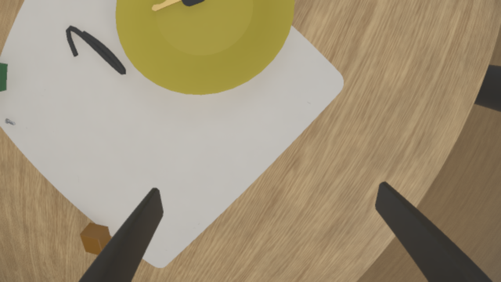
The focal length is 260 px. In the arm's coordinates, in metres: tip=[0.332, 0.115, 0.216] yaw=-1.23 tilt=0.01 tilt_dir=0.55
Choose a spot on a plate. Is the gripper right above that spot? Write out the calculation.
Plate: pixel (203, 41)
Where the gripper would land: (258, 117)
Gap right in the picture ≈ -0.057 m
Gap up in the picture ≈ 0.084 m
Picture right, in the arm's axes = (cos(yaw), sin(yaw)) = (cos(-1.23), sin(-1.23)) = (0.334, -0.942)
Picture up, in the arm's axes = (-sin(yaw), cos(yaw)) = (0.942, 0.334)
Move = gap right × picture right + gap up × picture up = -0.057 × (0.334, -0.942) + 0.084 × (0.942, 0.334) = (0.060, 0.082) m
New position = tip + move = (0.332, 0.115) + (0.060, 0.082) = (0.392, 0.197) m
Distance to move = √(0.060² + 0.082²) = 0.102 m
Lined up (within 0.02 m)? 0.102 ≥ 0.02, so no
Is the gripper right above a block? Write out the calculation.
Block: pixel (95, 237)
Where the gripper would land: (258, 117)
Gap right in the picture ≈ -0.231 m
Gap up in the picture ≈ -0.156 m
Picture right, in the arm's axes = (cos(yaw), sin(yaw)) = (cos(-1.23), sin(-1.23)) = (0.334, -0.942)
Picture up, in the arm's axes = (-sin(yaw), cos(yaw)) = (0.942, 0.334)
Move = gap right × picture right + gap up × picture up = -0.231 × (0.334, -0.942) + (-0.156) × (0.942, 0.334) = (-0.224, 0.165) m
New position = tip + move = (0.332, 0.115) + (-0.224, 0.165) = (0.108, 0.280) m
Distance to move = √((-0.224)² + 0.165²) = 0.278 m
Lined up (within 0.02 m)? 0.278 ≥ 0.02, so no
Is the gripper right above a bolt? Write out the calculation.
Bolt: pixel (9, 121)
Where the gripper would land: (258, 117)
Gap right in the picture ≈ -0.383 m
Gap up in the picture ≈ 0.013 m
Picture right, in the arm's axes = (cos(yaw), sin(yaw)) = (cos(-1.23), sin(-1.23)) = (0.334, -0.942)
Picture up, in the arm's axes = (-sin(yaw), cos(yaw)) = (0.942, 0.334)
Move = gap right × picture right + gap up × picture up = -0.383 × (0.334, -0.942) + 0.013 × (0.942, 0.334) = (-0.116, 0.365) m
New position = tip + move = (0.332, 0.115) + (-0.116, 0.365) = (0.216, 0.480) m
Distance to move = √((-0.116)² + 0.365²) = 0.383 m
Lined up (within 0.02 m)? 0.383 ≥ 0.02, so no
